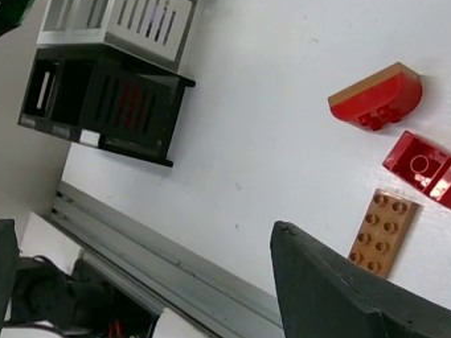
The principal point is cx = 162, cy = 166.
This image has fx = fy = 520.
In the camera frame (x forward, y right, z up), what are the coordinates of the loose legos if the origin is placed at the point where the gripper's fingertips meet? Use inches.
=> (9.2, 6.7, -1.1)
